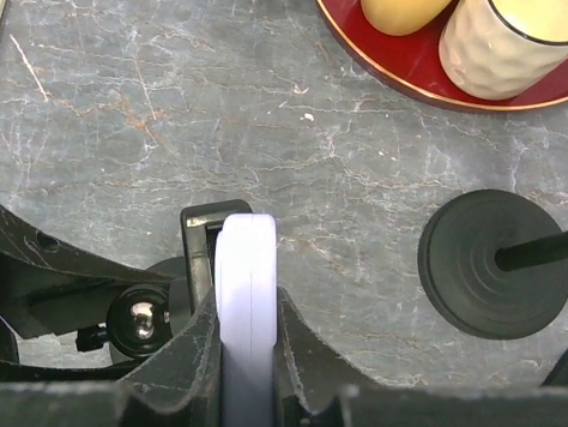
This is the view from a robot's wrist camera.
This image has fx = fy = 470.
> Say the depth of pixel (452,44).
a: 35.9 in
b: 22.7 in
c: 14.4 in
c: 14.4 in
> Compute the depth of pixel (113,60) in camera coordinates.
a: 14.9 in
b: 23.4 in
a: 14.9 in
> Where along the depth axis is pixel (469,64), counting from the camera?
a: 14.1 in
b: 8.7 in
c: 22.8 in
d: 5.4 in
a: 14.1 in
> Depth estimate for pixel (440,66), please.
a: 7.8 in
b: 15.5 in
b: 15.5 in
> Please estimate how far pixel (469,64) lies from pixel (62,349).
a: 14.3 in
b: 34.5 in
c: 22.2 in
a: 14.3 in
> Depth of pixel (62,349) from the viewer?
a: 27.8 in
b: 12.7 in
c: 132.8 in
d: 60.7 in
b: 12.7 in
> Work out whether pixel (272,413) or pixel (204,223) is the more distant one.
a: pixel (204,223)
b: pixel (272,413)
a: pixel (204,223)
> How far is pixel (204,223) away from pixel (440,66)?
a: 20.4 in
b: 12.0 in
c: 34.7 in
b: 12.0 in
